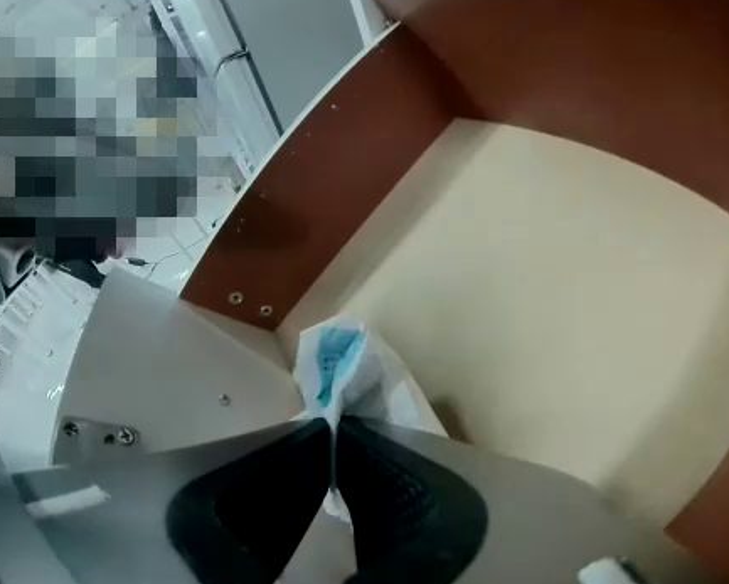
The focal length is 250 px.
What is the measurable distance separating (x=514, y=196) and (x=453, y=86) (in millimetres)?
102

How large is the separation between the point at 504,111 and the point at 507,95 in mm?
17

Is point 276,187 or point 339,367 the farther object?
point 276,187

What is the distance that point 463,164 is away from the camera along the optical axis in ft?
0.58

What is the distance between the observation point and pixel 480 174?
0.551ft

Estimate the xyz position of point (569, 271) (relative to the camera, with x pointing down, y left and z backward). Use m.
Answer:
(-0.011, -0.112, -0.121)

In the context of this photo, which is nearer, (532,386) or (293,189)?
(532,386)

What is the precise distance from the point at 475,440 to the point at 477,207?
143 millimetres

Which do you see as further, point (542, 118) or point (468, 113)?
point (468, 113)

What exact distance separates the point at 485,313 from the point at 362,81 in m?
0.17

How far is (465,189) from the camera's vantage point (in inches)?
6.78

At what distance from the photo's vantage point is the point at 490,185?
161 mm

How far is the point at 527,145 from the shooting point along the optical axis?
0.15m

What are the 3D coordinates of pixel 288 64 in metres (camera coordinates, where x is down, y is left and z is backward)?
(-0.477, 0.146, -0.413)

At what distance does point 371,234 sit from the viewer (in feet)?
0.68

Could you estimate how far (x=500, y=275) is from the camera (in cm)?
14.3

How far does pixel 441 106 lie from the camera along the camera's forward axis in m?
0.18

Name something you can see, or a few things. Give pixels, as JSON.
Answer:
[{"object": "open desk drawer", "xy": [595, 288]}]
